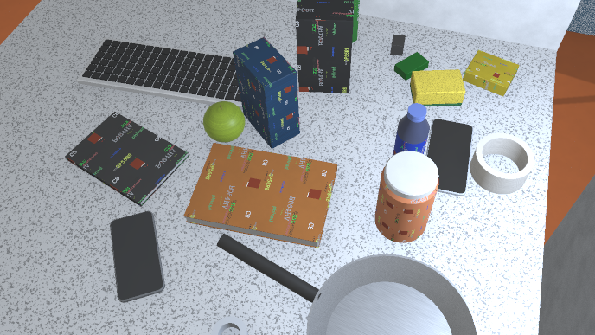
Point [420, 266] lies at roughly 83.0 cm from the camera.
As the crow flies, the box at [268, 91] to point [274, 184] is 16.3 cm.
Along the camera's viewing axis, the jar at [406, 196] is 78.3 cm out.
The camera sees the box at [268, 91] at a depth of 89.2 cm.
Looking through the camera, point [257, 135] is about 103.6 cm away.
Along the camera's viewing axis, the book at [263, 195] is 93.5 cm out.
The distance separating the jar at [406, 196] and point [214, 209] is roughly 32.7 cm.
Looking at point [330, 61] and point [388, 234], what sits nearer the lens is point [388, 234].
